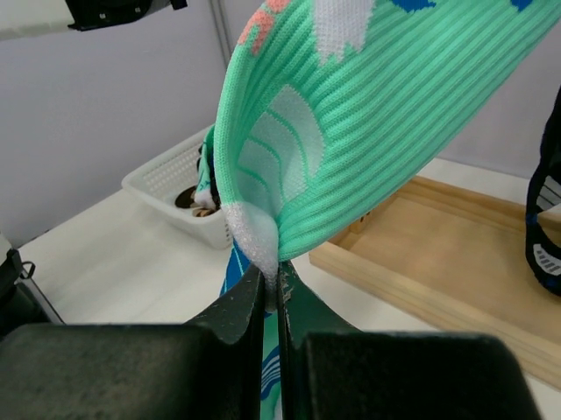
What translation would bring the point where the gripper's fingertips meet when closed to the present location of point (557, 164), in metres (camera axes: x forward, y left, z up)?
(0.217, -0.303, 0.073)

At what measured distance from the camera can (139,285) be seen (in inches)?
22.44

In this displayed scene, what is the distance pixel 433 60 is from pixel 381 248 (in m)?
0.46

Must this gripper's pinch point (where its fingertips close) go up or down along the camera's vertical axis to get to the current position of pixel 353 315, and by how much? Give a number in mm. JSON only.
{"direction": "down", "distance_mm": 119}

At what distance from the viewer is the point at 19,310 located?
50.8 centimetres

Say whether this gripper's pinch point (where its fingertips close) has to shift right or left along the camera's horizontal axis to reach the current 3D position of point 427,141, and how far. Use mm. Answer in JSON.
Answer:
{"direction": "right", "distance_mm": 55}

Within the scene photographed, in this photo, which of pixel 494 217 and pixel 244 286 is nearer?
pixel 244 286

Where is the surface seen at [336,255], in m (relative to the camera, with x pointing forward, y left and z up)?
(0.492, -0.080, -0.060)

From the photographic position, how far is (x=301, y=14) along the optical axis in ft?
0.33

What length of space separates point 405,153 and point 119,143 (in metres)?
0.89

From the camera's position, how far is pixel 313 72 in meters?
0.11

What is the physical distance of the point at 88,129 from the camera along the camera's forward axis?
2.646ft

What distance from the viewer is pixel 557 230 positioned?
1.592 feet

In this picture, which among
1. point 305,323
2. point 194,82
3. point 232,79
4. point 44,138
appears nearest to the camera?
point 305,323

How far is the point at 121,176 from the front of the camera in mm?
902

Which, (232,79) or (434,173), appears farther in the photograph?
(434,173)

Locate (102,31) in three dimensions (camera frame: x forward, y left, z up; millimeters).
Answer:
(760, 397, 406)

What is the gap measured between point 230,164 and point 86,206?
881 millimetres

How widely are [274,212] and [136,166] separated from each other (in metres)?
0.90

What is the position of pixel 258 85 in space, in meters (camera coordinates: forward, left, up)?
(0.111, 0.007, 0.041)

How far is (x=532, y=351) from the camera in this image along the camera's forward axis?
354mm

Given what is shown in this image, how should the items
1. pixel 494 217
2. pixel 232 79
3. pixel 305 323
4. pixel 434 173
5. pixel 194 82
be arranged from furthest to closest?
pixel 194 82
pixel 434 173
pixel 494 217
pixel 232 79
pixel 305 323

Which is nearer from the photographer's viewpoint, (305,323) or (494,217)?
(305,323)

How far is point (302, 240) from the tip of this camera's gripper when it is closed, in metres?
0.03

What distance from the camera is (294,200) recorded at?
123 mm

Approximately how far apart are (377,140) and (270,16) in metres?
0.05

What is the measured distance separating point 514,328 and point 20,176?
3.010 feet
